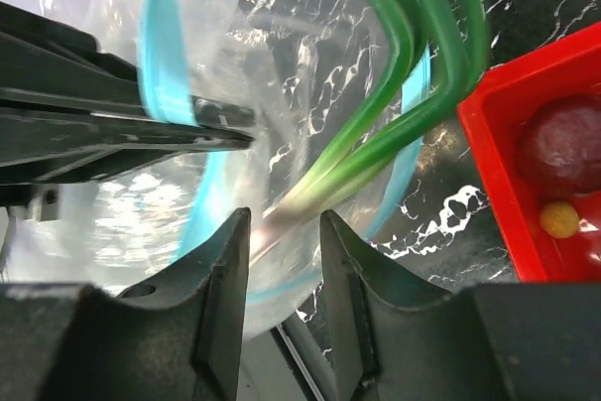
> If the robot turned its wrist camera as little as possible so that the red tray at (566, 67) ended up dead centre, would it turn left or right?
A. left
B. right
B
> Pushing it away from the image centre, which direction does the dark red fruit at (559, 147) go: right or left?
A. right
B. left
A
